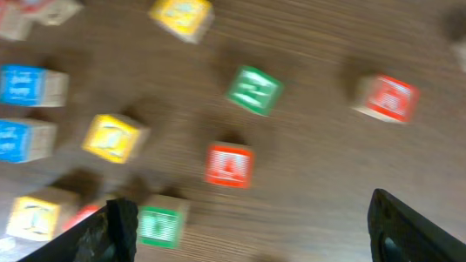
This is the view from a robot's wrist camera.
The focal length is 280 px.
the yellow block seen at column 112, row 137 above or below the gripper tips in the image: above
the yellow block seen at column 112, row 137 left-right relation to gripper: left
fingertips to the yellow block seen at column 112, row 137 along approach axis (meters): 0.120
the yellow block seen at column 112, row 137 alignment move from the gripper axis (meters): left: 0.102, down: 0.043
